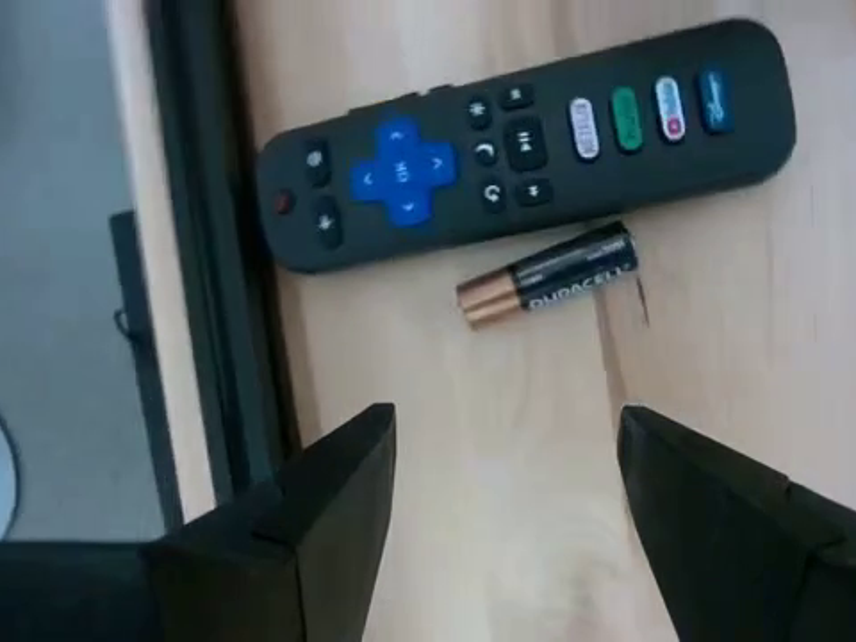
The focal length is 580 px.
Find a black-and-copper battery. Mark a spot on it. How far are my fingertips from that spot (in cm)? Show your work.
Where the fingertips would meet: at (508, 428), depth ≈ 11.0 cm
Black-and-copper battery: at (548, 277), depth ≈ 15.1 cm
Forward = object depth - fingertip depth = 15.1 - 11.0 = 4.1 cm
Right of the fingertips ≈ 1.4 cm
Down from the fingertips ≈ -3.2 cm
Straight-line distance = √(forward² + right² + down²) = √(4.1² + 1.4² + (-3.2)²) = 5.4 cm
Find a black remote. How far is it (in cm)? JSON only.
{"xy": [530, 145], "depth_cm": 14.3}
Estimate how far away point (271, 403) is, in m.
0.17
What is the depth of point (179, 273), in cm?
18.0
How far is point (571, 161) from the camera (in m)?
0.14
